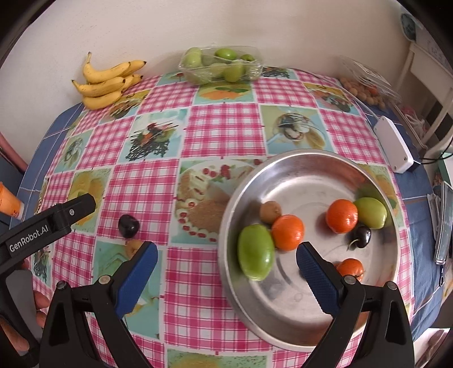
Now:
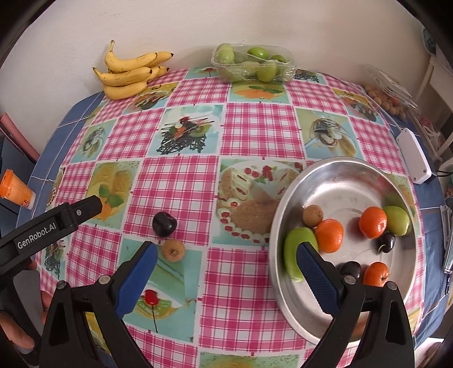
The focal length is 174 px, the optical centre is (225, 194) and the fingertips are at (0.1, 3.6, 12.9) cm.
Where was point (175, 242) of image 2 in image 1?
[136, 242]
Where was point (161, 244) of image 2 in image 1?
[126, 244]
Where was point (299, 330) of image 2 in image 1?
[256, 331]
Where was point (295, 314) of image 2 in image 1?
[252, 314]
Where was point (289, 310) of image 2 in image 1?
[243, 310]
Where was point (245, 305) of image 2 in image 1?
[204, 303]
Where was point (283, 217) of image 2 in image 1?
[235, 214]
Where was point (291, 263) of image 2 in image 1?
[244, 262]
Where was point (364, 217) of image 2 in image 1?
[330, 211]
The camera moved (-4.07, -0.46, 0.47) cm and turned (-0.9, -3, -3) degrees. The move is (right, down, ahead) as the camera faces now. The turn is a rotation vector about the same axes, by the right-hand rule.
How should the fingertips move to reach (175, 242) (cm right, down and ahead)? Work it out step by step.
In image 1: (136, 242)
Lens distortion: too large to triangulate
Depth ≈ 17.3 cm
Right of the camera ≈ -5.3 cm
Down from the camera ≈ 5.1 cm
Offset = (right, down, depth) - fingertips = (-5.3, 5.1, 17.3) - (0.1, 3.6, 12.9) = (-5.4, 1.5, 4.4) cm
Between the fingers? no
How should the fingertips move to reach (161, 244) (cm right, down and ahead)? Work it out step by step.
In image 1: (126, 244)
Lens distortion: too large to triangulate
Depth ≈ 19.3 cm
Right of the camera ≈ -7.7 cm
Down from the camera ≈ 5.9 cm
Offset = (right, down, depth) - fingertips = (-7.7, 5.9, 19.3) - (0.1, 3.6, 12.9) = (-7.8, 2.3, 6.4) cm
Between the fingers? no
